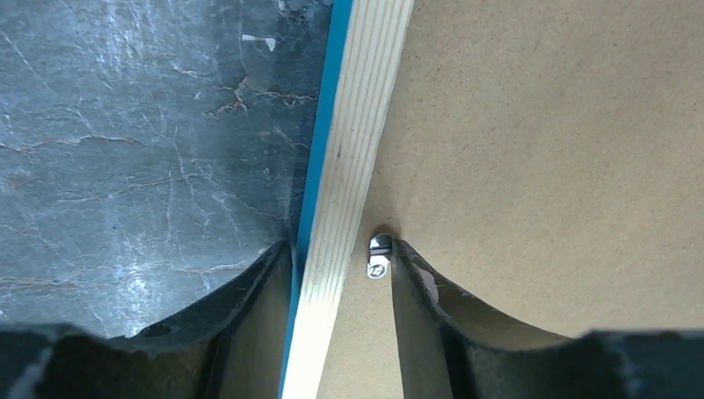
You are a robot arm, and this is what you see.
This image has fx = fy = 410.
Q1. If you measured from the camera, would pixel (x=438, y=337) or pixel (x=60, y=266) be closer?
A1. pixel (x=438, y=337)

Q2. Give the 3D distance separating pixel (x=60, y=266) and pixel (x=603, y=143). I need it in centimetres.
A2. 19.2 centimetres

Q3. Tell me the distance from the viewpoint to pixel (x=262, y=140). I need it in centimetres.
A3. 12.7 centimetres

